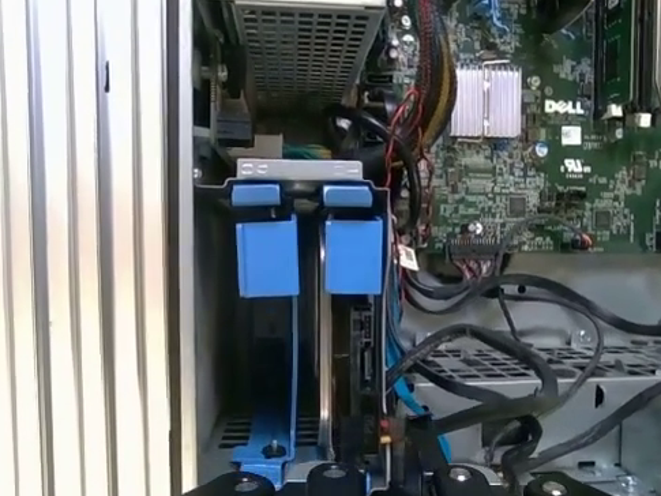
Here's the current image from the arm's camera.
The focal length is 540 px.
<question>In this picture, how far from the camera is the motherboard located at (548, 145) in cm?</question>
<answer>34</answer>
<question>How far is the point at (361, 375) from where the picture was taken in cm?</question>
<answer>20</answer>
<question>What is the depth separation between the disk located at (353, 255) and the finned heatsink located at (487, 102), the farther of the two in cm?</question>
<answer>14</answer>
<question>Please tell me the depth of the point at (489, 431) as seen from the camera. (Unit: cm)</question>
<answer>25</answer>
